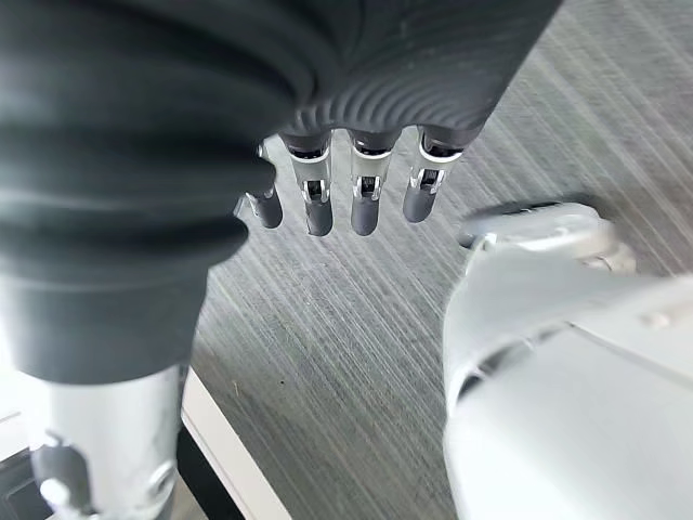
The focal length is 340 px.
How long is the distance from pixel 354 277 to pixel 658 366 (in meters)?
0.598

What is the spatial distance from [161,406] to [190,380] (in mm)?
1102

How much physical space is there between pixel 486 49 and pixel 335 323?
72.2cm

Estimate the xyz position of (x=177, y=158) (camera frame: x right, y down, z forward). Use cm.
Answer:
(-2.3, -1.8, 5.0)

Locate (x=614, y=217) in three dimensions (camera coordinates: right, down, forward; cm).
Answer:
(41.0, -8.9, 49.1)

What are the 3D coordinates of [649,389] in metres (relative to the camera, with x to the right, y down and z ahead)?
(0.113, 0.039, 0.120)

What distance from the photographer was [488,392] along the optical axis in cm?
14.9

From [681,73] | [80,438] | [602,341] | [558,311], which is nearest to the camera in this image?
[80,438]

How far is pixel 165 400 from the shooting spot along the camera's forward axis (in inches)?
3.01

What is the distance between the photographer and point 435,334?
2.188 feet

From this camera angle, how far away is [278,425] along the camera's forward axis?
0.956 metres

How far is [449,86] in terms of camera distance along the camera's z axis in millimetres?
82

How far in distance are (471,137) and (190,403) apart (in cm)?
109.8

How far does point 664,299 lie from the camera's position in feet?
0.548

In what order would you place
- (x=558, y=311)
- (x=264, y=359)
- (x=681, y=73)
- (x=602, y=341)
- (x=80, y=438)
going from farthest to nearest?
(x=264, y=359)
(x=681, y=73)
(x=558, y=311)
(x=602, y=341)
(x=80, y=438)

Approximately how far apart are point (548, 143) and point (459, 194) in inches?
5.52

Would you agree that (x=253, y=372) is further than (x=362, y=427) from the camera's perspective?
Yes

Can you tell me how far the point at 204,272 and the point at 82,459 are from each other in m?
0.040

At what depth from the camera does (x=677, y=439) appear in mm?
100

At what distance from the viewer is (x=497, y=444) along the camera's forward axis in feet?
0.426

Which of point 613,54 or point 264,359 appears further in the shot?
point 264,359

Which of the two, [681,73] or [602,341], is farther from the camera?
[681,73]

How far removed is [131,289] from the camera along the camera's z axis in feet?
0.187
